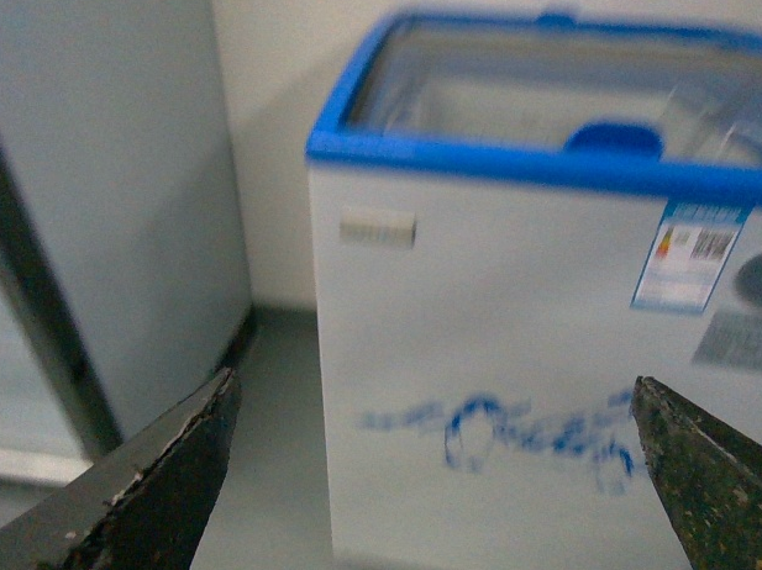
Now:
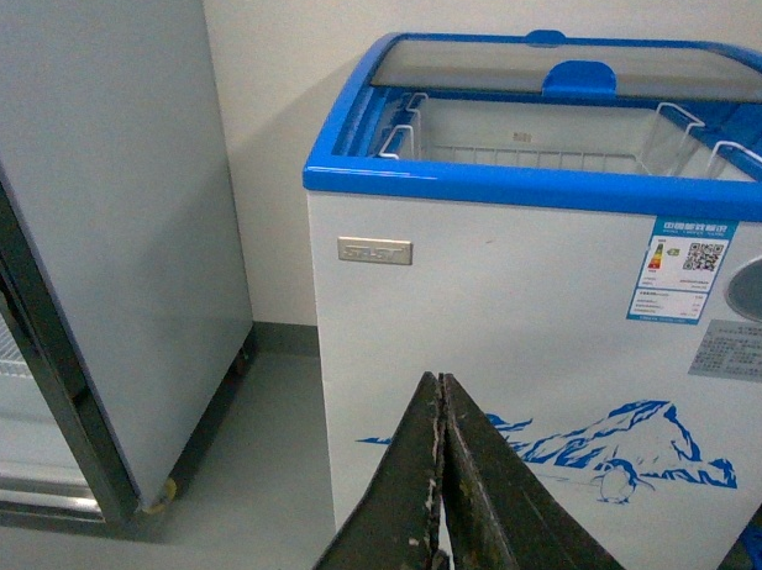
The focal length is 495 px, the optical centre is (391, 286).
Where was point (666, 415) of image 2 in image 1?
hidden
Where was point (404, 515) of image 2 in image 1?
on the gripper
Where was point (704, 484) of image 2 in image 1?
hidden
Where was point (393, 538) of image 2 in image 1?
on the gripper
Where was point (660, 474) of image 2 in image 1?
hidden
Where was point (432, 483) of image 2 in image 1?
on the gripper
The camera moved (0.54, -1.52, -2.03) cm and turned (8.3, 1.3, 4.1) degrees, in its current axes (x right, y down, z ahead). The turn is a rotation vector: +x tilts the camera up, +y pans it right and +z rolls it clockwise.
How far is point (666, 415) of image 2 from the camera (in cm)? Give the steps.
Match in image 1: hidden, so can't triangulate
Estimated depth: about 51.8 cm
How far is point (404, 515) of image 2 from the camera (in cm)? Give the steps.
Match in image 1: it moves with the camera, so can't triangulate
Estimated depth: about 6.3 cm
